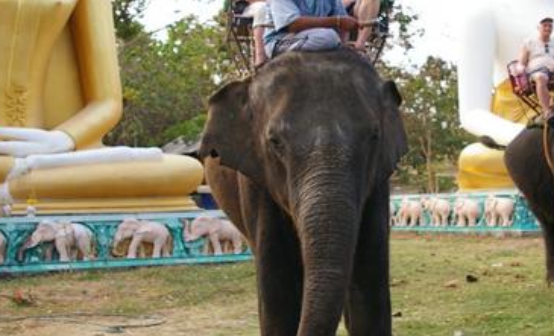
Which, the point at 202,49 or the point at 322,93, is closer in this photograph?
the point at 322,93

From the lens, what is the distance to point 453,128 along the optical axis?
2761cm

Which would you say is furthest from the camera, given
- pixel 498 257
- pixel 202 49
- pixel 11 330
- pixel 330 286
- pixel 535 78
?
pixel 202 49

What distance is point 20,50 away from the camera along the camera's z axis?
13580 mm

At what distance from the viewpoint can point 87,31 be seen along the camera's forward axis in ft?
46.3

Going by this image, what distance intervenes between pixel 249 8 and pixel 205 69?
23.9 meters

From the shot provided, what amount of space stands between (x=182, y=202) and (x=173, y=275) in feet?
6.16

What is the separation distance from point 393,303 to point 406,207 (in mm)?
8600

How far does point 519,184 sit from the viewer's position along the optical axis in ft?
35.3

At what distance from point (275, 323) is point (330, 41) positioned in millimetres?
1490

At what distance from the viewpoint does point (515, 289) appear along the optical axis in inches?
390

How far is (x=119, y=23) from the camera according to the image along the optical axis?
28832 mm

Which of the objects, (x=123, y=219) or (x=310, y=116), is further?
(x=123, y=219)

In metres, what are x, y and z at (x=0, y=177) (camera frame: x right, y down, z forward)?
(-3.10, 0.09, 12.77)

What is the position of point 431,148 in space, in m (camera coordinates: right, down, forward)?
(3.84, -0.48, 27.34)

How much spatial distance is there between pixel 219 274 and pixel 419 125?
15944 mm

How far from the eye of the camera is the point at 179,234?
1281cm

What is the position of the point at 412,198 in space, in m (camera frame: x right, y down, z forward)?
(2.19, 0.49, 17.89)

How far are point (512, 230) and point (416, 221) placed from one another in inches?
102

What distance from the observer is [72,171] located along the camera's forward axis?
12.9 metres

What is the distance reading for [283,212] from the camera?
5.80 metres

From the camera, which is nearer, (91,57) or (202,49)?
(91,57)

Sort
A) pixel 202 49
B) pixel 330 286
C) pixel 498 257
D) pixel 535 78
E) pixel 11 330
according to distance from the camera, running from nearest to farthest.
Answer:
pixel 330 286
pixel 11 330
pixel 535 78
pixel 498 257
pixel 202 49
